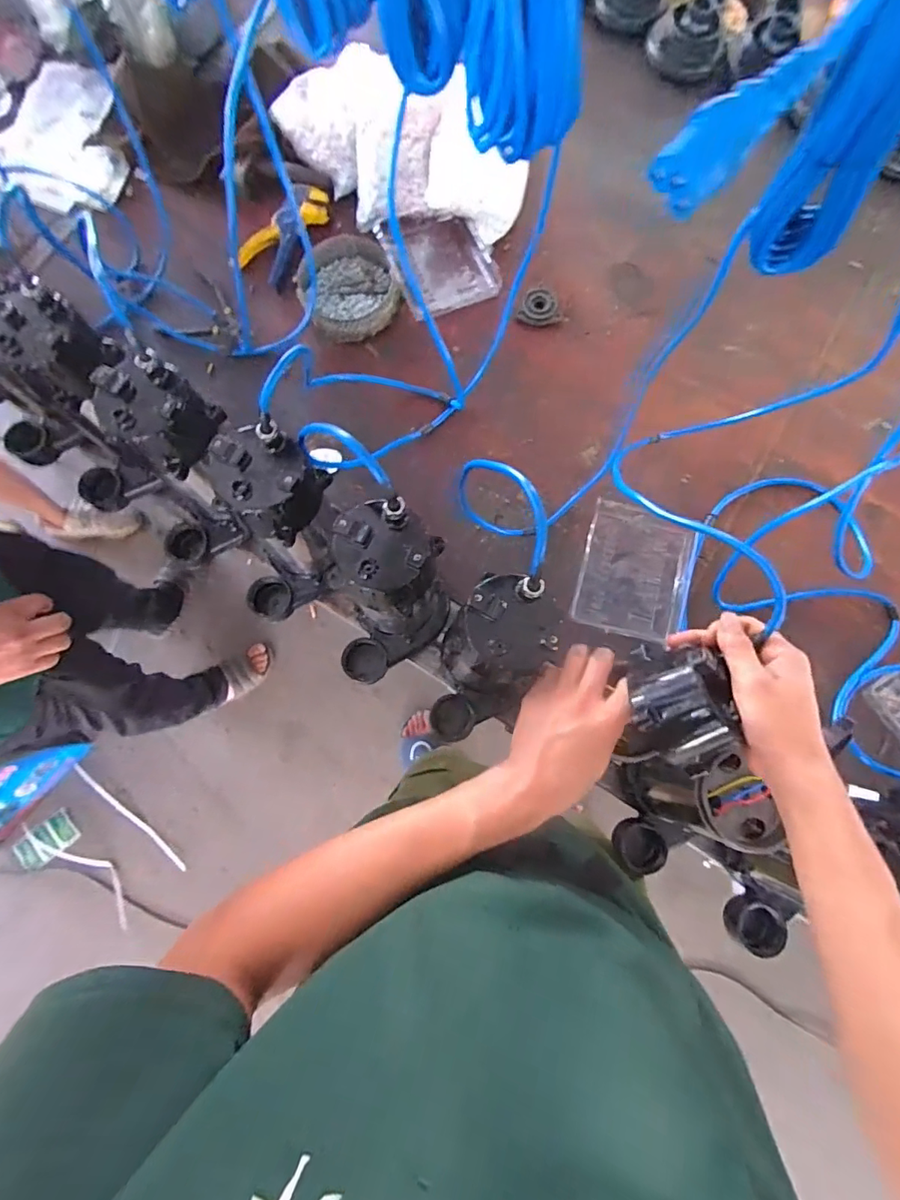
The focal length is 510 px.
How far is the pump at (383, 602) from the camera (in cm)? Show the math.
Edges: (356, 505), (383, 676)
Physical span ~ 18.3 cm
Apparent span = sqrt((383 - 356)**2 + (676 - 505)**2) = 173 px
Depth = focal length * physical span / apparent span = 510 * 18.3 / 173 = 53.9 cm
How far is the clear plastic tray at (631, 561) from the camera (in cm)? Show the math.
Edges: (636, 506), (607, 633)
Physical span ~ 17.2 cm
Apparent span = sqrt((636 - 607)**2 + (633 - 506)**2) = 130 px
Depth = focal length * physical span / apparent span = 510 * 17.2 / 130 = 67.5 cm
